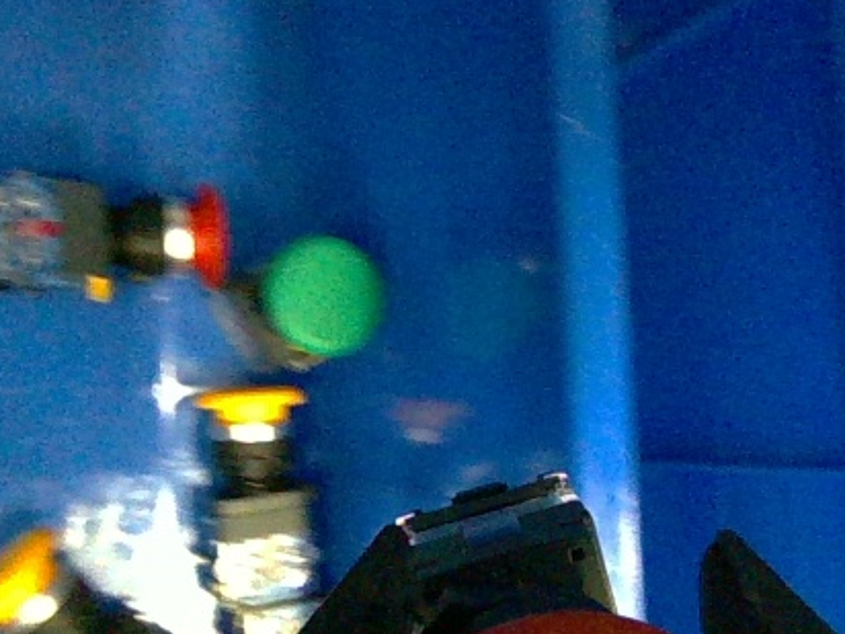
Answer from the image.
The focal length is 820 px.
Input: If a gradient fades the image to black at its top edge, which of the green button at (325, 290) or the yellow-capped button at (19, 575) would be dimmed more?
Output: The green button.
Input: If the yellow-capped button at (19, 575) tows the green button at (325, 290) behind it, which way is the pair heading in the image, left or right?
Output: Left.
Input: If the yellow-capped button at (19, 575) should be pushed toward the green button at (325, 290), do the fingers go on its left or right side in the camera image?
Output: Left.
